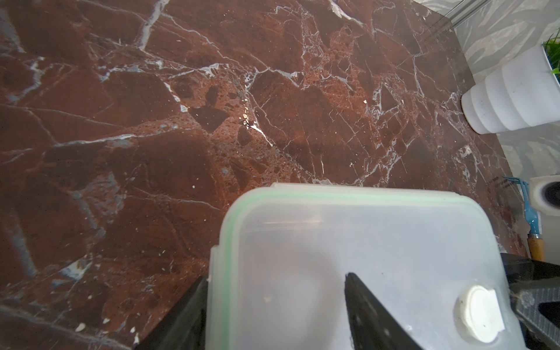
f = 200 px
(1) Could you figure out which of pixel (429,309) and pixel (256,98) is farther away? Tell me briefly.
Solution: Of pixel (429,309) and pixel (256,98), the camera is farther from pixel (256,98).
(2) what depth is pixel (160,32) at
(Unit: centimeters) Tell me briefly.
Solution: The z-distance from the camera to pixel (160,32) is 17.0 cm.
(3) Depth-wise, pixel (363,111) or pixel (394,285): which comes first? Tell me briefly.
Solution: Comparing pixel (363,111) and pixel (394,285), the smaller distance from the camera belongs to pixel (394,285).
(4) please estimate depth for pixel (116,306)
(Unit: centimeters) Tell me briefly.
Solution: Pixel (116,306) has a depth from the camera of 11.8 cm.
